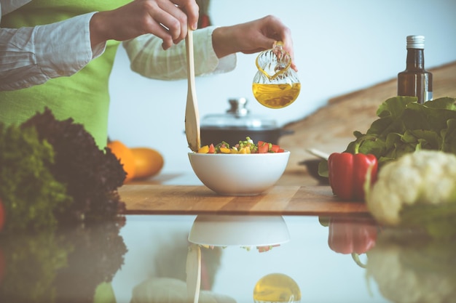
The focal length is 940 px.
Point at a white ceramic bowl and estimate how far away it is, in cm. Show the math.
Position in the image: (239, 171)
Opposite edges: (194, 171), (284, 171)
Size in the image = 284 - 194 = 90 px
Real size ≈ 15.3 cm
Distance = focal length × real size / size in the image = 940 × 15.3 / 90 = 159.8 cm
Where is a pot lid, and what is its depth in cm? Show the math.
Position in the image: (237, 118)
Opposite edges: (204, 117), (276, 122)
Size in the image = √((276 - 204)² + (122 - 117)²) = 72 px
Real size ≈ 17.3 cm
Distance = focal length × real size / size in the image = 940 × 17.3 / 72 = 225.9 cm
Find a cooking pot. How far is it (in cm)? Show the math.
Position in the image: (239, 126)
Opposite edges: (200, 125), (292, 131)
Size in the image = √((292 - 200)² + (131 - 125)²) = 92 px
Real size ≈ 21.8 cm
Distance = focal length × real size / size in the image = 940 × 21.8 / 92 = 222.7 cm
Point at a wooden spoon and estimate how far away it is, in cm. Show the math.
Position in the image: (191, 98)
Opposite edges: (189, 28), (194, 150)
Size in the image = √((194 - 189)² + (150 - 28)²) = 122 px
Real size ≈ 21.5 cm
Distance = focal length × real size / size in the image = 940 × 21.5 / 122 = 165.7 cm
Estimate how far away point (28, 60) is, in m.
1.732
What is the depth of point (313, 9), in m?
2.692
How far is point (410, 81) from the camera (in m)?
1.713
